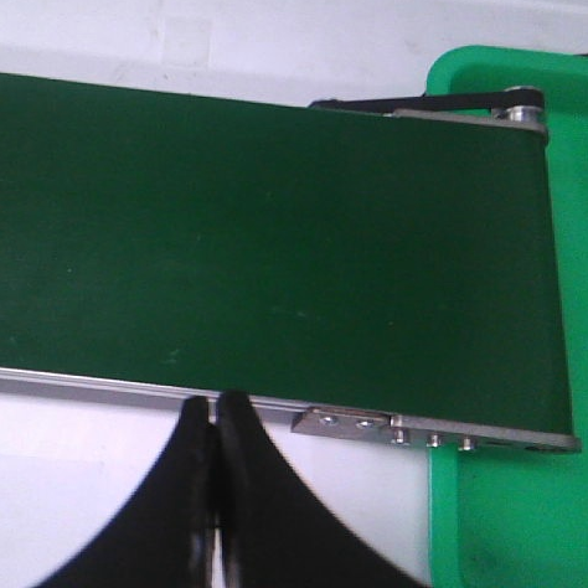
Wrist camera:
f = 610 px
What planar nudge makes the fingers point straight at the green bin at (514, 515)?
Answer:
Approximately 14.7 cm right and 15.0 cm down.
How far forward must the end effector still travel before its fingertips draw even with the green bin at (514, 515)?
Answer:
It's 15.1 cm.
